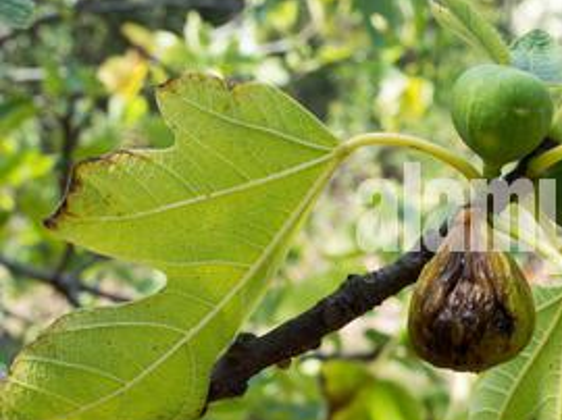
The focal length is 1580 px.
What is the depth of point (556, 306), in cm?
54.5
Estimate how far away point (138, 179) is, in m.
0.46
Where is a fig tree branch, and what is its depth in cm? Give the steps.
Location: (331, 310)
Edges: (207, 402), (548, 144)
Size in pixels = √((548 − 207)² + (402 − 144)²) = 428 px
Physical size ≈ 13.0 cm
Depth = focal length × physical size / size in pixels = 1580 × 13.0 / 428 = 48.0 cm
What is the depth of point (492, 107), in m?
0.48
